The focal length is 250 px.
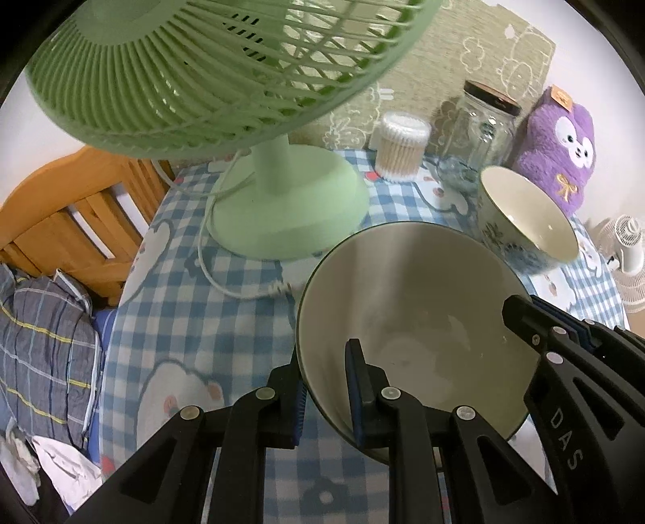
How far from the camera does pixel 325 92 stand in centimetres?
9.0

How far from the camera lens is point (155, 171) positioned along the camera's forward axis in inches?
10.15

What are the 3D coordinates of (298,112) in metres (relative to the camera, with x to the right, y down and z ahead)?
(-0.013, -0.082, 0.099)

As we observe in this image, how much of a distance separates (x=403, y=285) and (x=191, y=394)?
16.4 cm

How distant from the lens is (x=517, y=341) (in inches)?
4.17

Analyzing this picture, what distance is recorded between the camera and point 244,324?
0.578 ft

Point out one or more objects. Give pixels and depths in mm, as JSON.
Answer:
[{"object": "green fan", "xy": [226, 81], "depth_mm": 62}]

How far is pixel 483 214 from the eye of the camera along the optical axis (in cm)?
18.0

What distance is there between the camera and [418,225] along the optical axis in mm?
132

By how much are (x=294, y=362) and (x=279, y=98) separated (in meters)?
0.112

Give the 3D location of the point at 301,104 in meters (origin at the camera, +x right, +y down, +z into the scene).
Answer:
(-0.012, -0.085, 0.096)

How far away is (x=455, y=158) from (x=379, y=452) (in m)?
0.291

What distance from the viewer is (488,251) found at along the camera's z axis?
121 millimetres

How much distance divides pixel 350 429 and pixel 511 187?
275mm

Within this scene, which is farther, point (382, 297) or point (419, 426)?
point (382, 297)

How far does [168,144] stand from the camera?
93 millimetres

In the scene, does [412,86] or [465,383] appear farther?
[412,86]

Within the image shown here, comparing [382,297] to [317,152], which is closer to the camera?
[382,297]
